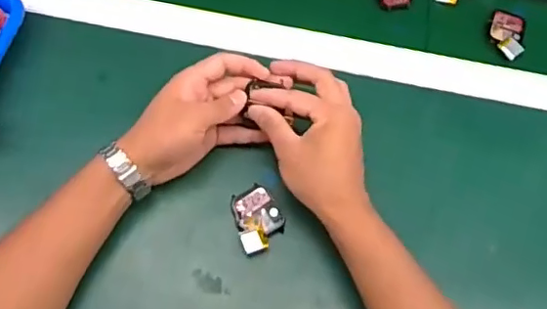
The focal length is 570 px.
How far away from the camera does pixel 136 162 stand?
45.7 centimetres

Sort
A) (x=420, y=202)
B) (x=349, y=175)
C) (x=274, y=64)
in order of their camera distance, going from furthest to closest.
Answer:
(x=420, y=202) > (x=274, y=64) > (x=349, y=175)

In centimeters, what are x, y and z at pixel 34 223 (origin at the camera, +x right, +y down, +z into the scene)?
(-18.2, 5.2, 43.7)

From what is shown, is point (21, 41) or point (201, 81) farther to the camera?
point (21, 41)

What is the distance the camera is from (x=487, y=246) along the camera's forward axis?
0.54m

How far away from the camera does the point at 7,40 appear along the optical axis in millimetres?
523

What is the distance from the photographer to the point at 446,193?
55.1 cm

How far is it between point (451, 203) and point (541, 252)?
0.281ft

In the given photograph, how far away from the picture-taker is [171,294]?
1.581 ft

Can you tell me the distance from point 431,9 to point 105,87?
1.152 feet

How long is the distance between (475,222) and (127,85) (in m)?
0.37

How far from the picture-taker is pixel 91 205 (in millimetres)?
452

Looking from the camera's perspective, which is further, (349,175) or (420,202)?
(420,202)

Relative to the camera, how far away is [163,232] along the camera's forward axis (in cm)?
49.4

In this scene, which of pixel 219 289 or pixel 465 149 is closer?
pixel 219 289

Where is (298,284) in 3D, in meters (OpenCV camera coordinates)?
(0.021, 0.108, 0.491)

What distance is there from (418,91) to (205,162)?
0.706ft

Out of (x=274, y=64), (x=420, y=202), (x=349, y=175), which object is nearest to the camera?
(x=349, y=175)

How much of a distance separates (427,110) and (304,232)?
0.557ft

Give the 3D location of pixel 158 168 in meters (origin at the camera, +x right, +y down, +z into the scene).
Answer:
(-0.095, 0.011, 0.470)

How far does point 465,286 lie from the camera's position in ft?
1.77

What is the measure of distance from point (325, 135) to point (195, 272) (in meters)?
0.16

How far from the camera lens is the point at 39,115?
0.55m
